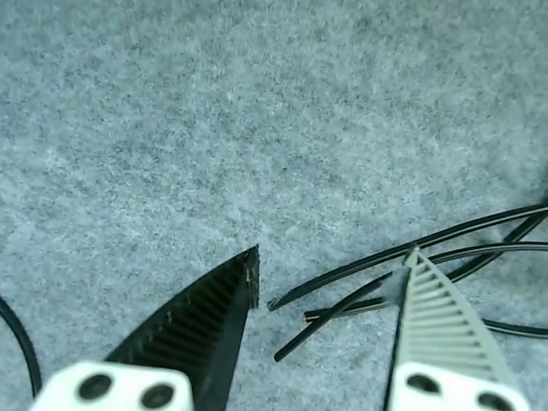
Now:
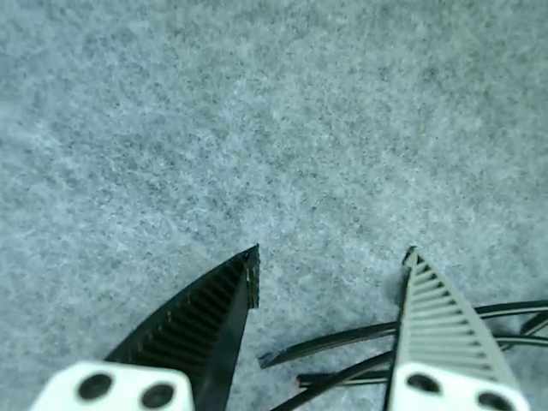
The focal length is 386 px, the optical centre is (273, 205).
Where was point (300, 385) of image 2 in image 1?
[307, 320]
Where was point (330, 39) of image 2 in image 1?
[263, 18]
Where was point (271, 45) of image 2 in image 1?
[213, 37]
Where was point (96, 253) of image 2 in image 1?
[117, 242]
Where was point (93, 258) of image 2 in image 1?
[116, 246]
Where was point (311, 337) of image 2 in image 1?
[308, 279]
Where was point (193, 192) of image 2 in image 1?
[179, 177]
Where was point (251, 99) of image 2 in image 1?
[208, 88]
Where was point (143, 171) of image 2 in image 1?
[136, 169]
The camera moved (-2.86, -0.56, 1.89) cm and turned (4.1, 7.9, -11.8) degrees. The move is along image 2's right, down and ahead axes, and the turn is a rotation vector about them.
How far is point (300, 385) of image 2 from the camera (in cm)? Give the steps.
In image 1: (307, 320)
Lens distortion: small
With the camera's turn undone = (307, 320) rotated by (-4.1, -7.9, 11.8) degrees = (226, 350)
Shift in x = 226 − 300 = -74 px
Pixels from centre = 226 − 273 = -47 px
Depth = (focal length × move right − pixels from centre × move ahead) / shift = (386 × (-2.86) − (-47) × 1.89) / (-74) = (-1103.96 − (-88.83)) / (-74) = -1015.13 / (-74) = 13.7 cm
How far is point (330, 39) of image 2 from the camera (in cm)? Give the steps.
In image 1: (263, 18)
Lens distortion: small
With the camera's turn undone = (263, 18) rotated by (-4.1, -7.9, 11.8) degrees = (246, 46)
Shift in x = 246 − 330 = -84 px
Pixels from centre = 246 − 273 = -27 px
Depth = (focal length × move right − pixels from centre × move ahead) / shift = (386 × (-2.86) − (-27) × 1.89) / (-84) = (-1103.96 − (-51.03)) / (-84) = -1052.93 / (-84) = 12.5 cm
